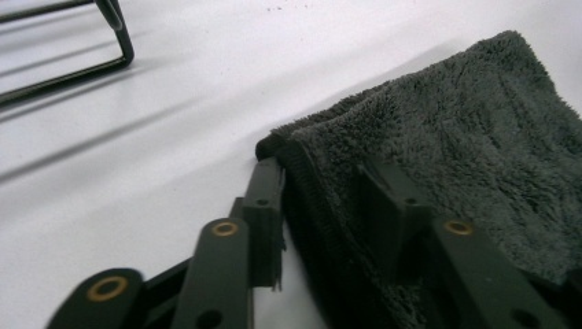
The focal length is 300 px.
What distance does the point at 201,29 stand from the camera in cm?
13.6

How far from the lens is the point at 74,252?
92mm

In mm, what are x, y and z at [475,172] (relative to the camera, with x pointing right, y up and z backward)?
(62, -2, -99)

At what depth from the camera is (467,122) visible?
0.109 meters

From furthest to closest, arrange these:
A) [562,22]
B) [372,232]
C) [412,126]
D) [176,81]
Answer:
[562,22] > [176,81] > [412,126] > [372,232]

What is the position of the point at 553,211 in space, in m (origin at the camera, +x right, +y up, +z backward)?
(0.087, -0.016, -0.098)

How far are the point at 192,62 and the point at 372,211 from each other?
9.9cm

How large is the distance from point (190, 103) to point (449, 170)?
10.0cm

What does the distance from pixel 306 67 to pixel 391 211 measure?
9.1cm

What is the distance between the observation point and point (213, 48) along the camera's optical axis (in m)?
0.134

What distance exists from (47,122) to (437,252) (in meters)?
0.130

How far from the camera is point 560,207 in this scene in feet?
0.324

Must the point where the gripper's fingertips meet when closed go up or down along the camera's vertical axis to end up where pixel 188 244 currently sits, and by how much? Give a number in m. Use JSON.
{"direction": "down", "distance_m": 0.020}

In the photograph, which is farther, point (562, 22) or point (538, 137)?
point (562, 22)

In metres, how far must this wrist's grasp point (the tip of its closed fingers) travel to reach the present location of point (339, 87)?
0.054

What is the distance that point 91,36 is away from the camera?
122 millimetres

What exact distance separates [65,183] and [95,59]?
0.052 m

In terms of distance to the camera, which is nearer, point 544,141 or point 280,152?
point 280,152

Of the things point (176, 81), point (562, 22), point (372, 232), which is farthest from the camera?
point (562, 22)

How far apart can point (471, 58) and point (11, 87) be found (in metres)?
0.179

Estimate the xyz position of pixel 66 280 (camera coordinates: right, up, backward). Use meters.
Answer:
(-0.068, -0.035, -0.089)

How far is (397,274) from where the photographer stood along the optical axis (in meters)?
0.072

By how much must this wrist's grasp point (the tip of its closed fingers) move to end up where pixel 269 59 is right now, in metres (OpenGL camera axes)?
(-0.020, 0.056, -0.025)

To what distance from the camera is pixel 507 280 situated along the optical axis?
5.3cm

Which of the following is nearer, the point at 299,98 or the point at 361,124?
the point at 361,124

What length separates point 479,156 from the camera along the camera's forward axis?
102 millimetres

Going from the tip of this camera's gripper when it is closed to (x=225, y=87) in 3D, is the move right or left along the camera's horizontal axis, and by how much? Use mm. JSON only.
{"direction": "left", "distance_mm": 38}
